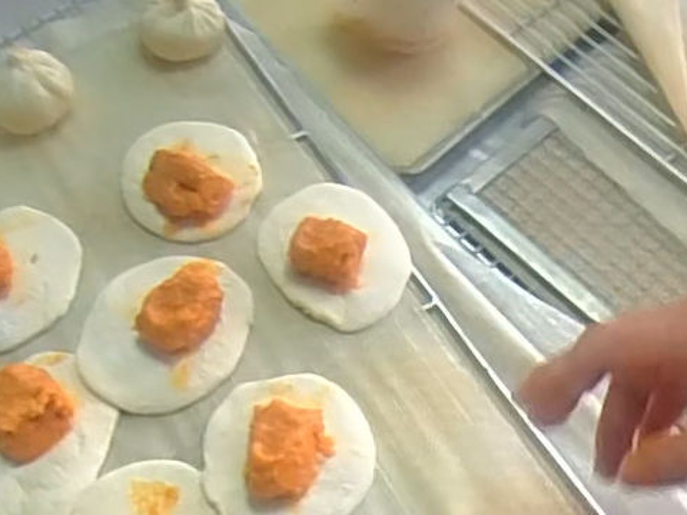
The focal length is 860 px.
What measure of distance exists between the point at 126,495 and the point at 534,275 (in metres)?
0.28

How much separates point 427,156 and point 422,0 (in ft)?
0.35

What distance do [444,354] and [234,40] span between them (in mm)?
268

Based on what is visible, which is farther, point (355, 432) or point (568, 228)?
point (568, 228)

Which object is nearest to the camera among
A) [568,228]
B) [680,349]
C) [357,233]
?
[680,349]

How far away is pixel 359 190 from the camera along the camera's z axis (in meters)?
0.54

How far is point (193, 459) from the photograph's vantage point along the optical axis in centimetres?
45.7

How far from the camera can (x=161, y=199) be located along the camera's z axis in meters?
0.52

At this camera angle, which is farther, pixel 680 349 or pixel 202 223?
pixel 202 223

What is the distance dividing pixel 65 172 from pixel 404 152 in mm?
229

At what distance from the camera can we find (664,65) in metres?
0.63

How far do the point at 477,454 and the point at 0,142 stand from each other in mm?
350

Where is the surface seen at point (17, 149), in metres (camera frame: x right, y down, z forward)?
(-0.207, -0.069, 0.547)

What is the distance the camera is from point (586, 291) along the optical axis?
21.41 inches

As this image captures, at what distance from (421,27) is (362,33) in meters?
0.05

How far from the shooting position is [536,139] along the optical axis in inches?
23.77

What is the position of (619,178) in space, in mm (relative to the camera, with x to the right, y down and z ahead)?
(186, -54, 585)

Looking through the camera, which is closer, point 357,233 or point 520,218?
point 357,233

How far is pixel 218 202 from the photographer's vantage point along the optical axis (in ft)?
1.69

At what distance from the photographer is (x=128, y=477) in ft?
1.47

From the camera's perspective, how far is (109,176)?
1.764 feet

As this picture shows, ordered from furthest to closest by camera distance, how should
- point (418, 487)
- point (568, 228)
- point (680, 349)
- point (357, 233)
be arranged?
1. point (568, 228)
2. point (357, 233)
3. point (418, 487)
4. point (680, 349)

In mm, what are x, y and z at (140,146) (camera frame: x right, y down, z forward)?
(-128, -70, 542)
